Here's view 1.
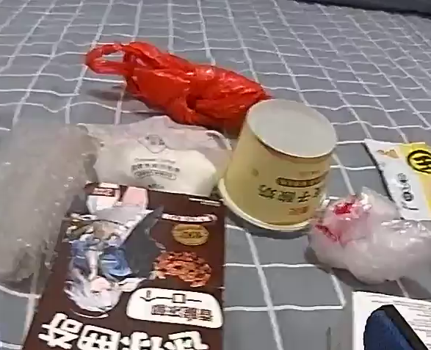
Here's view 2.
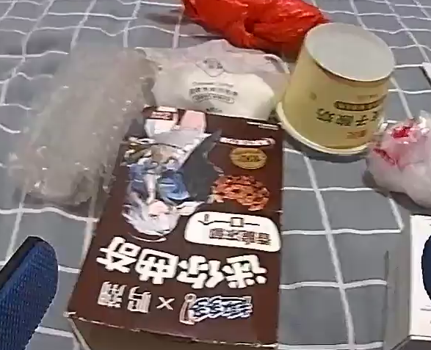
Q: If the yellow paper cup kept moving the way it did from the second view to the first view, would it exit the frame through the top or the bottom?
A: the bottom
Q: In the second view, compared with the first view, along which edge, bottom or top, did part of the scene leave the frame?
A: top
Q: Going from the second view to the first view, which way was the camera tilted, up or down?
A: up
